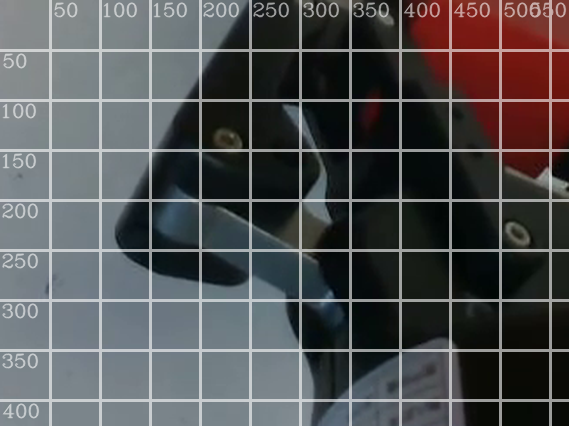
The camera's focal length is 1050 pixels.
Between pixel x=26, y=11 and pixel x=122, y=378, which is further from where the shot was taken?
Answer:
pixel x=122, y=378
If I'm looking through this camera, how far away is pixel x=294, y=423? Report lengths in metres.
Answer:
0.568 m
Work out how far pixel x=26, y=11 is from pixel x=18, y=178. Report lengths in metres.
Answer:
0.085 m
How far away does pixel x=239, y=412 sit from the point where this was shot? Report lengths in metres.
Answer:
0.563 m
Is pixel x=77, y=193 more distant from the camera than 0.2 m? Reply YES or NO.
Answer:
YES
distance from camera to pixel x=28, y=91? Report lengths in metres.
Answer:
0.407 m
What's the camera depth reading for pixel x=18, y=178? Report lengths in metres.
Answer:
0.440 m
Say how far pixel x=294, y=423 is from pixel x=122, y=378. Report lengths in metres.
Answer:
0.095 m
